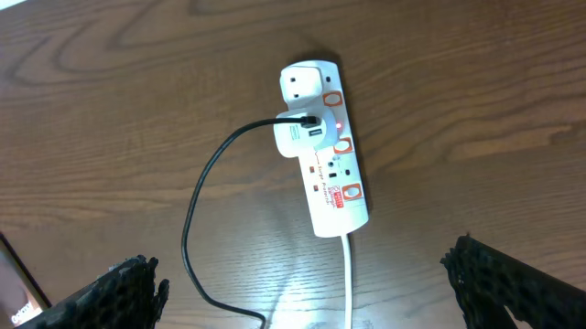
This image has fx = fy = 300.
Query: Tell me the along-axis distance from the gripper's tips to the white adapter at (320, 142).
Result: Still 9.1in.
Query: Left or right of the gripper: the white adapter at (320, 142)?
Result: Right, as far as I can tell.
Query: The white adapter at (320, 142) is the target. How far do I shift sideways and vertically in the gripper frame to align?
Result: You'd move 1.2in right and 1.6in down.
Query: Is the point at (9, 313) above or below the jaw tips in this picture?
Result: The point at (9, 313) appears below the jaw tips in the picture.
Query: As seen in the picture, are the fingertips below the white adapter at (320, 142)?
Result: Yes.
